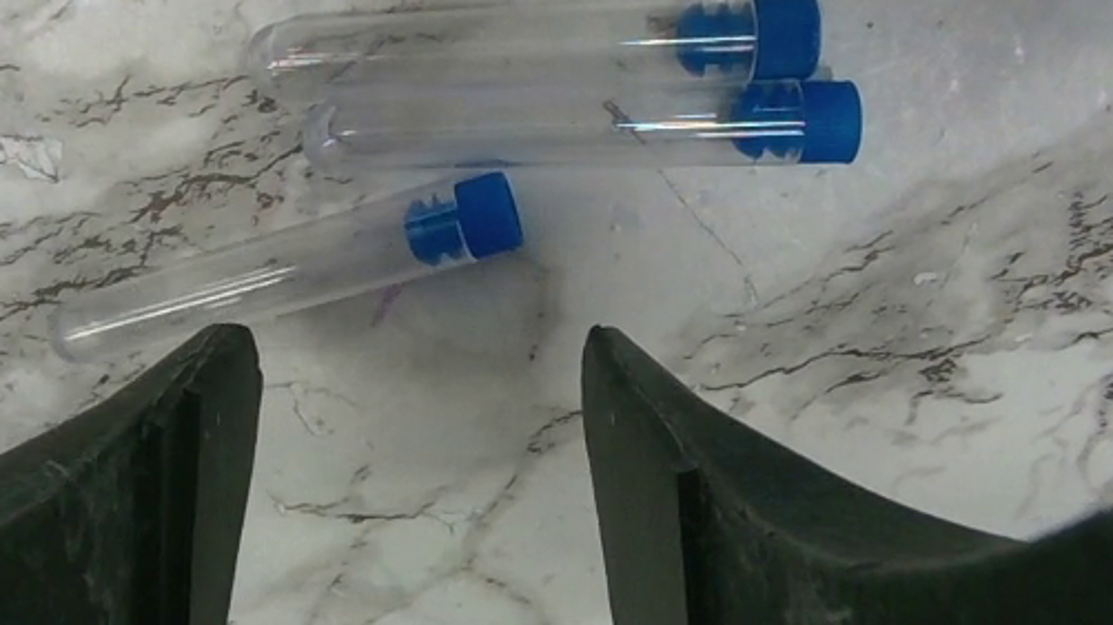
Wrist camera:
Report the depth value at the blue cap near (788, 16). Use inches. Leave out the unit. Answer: 5
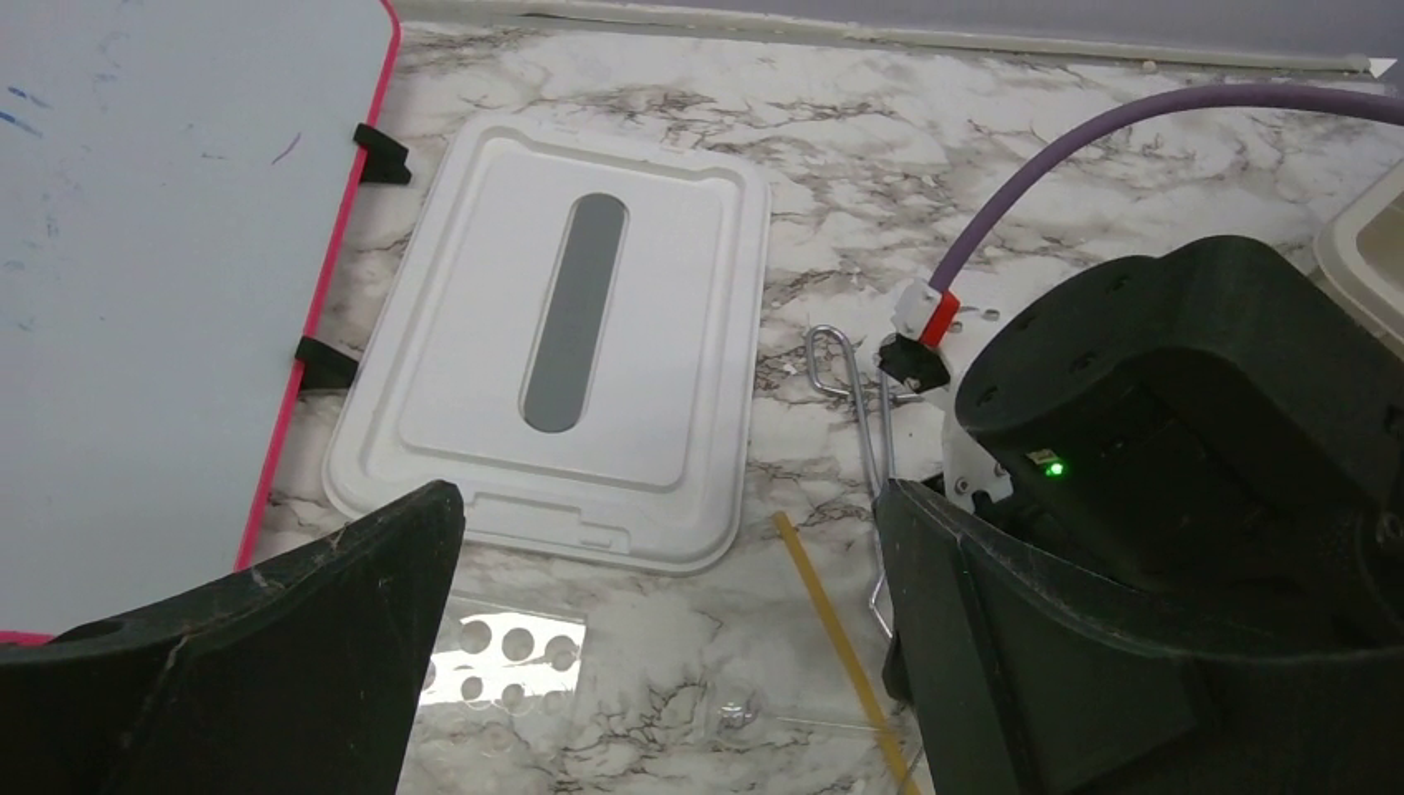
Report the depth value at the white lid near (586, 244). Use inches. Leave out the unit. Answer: 17
